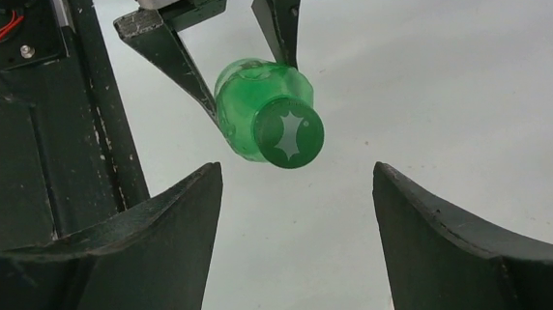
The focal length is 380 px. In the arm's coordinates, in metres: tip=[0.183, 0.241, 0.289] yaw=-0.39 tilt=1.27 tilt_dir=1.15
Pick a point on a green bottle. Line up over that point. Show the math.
Green bottle: pixel (268, 119)
Spot straight below the gripper: (268, 237)
Gap right in the picture ≈ -0.011 m
Gap up in the picture ≈ 0.022 m
Picture right, in the arm's axes = (cos(yaw), sin(yaw)) = (cos(-0.39), sin(-0.39)) = (0.925, -0.380)
Picture up, in the arm's axes = (-sin(yaw), cos(yaw)) = (0.380, 0.925)
Move = gap right × picture right + gap up × picture up = -0.011 × (0.925, -0.380) + 0.022 × (0.380, 0.925) = (-0.002, 0.025) m
Goal = tip + move = (0.183, 0.241) + (-0.002, 0.025) = (0.181, 0.266) m
Distance to move = √((-0.002)² + 0.025²) = 0.025 m
Lined up to begin with (within 0.02 m)? 0.025 ≥ 0.02, so no
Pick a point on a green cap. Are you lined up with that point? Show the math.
Green cap: pixel (289, 133)
Spot straight below the gripper: (268, 237)
Gap right in the picture ≈ -0.003 m
Gap up in the picture ≈ 0.017 m
Picture right, in the arm's axes = (cos(yaw), sin(yaw)) = (cos(-0.39), sin(-0.39)) = (0.925, -0.380)
Picture up, in the arm's axes = (-sin(yaw), cos(yaw)) = (0.380, 0.925)
Move = gap right × picture right + gap up × picture up = -0.003 × (0.925, -0.380) + 0.017 × (0.380, 0.925) = (0.004, 0.017) m
Goal = tip + move = (0.183, 0.241) + (0.004, 0.017) = (0.187, 0.258) m
Distance to move = √(0.004² + 0.017²) = 0.017 m
Lined up (within 0.02 m)? 0.017 < 0.02, so yes
